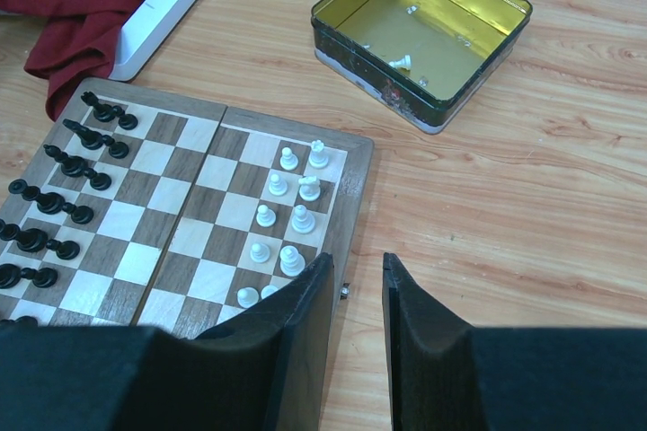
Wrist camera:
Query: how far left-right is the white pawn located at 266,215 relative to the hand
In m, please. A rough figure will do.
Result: 0.08 m left
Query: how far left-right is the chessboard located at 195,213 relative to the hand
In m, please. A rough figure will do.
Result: 0.14 m left
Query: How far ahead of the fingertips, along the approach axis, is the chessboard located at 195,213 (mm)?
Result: around 128 mm
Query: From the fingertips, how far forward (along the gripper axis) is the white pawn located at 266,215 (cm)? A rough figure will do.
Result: around 12 cm
